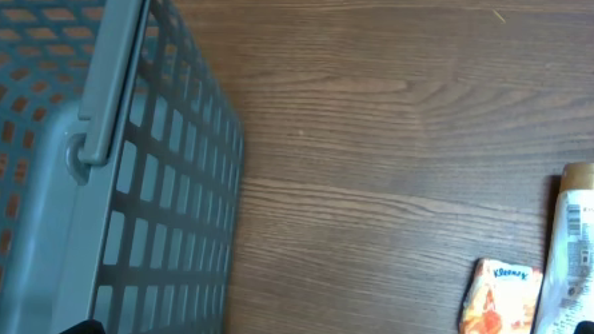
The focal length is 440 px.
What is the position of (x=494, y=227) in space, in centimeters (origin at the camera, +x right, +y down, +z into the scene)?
(18.9, 5.8, 39.7)

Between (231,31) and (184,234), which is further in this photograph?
(231,31)

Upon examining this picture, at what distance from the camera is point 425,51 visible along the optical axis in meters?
0.461

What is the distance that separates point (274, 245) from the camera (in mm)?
442

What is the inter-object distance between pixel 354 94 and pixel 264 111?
0.100m

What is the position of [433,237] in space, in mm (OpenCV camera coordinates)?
(132, 68, 408)

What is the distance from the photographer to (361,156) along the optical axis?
44.6 centimetres

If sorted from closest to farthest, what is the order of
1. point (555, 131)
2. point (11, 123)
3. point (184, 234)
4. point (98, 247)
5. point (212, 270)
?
point (98, 247) → point (184, 234) → point (212, 270) → point (555, 131) → point (11, 123)

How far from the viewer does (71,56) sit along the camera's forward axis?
445mm

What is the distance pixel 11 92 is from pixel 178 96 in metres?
0.275

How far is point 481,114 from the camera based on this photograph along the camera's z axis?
0.429 m

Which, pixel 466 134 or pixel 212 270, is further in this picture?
pixel 466 134

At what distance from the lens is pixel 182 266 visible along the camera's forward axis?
31.8cm

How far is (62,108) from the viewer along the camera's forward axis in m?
0.526

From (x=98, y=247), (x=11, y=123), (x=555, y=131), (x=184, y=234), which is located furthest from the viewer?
(x=11, y=123)

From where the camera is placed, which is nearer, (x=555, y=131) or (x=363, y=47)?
(x=555, y=131)

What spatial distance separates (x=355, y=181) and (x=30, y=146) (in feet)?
1.187

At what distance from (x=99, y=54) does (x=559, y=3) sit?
452mm

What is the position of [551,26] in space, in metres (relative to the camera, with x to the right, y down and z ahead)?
(0.265, -0.147, 0.437)

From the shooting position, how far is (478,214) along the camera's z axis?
0.404 meters

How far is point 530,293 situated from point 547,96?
0.198 m

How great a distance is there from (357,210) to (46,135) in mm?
367

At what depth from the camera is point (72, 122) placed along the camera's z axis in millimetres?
529
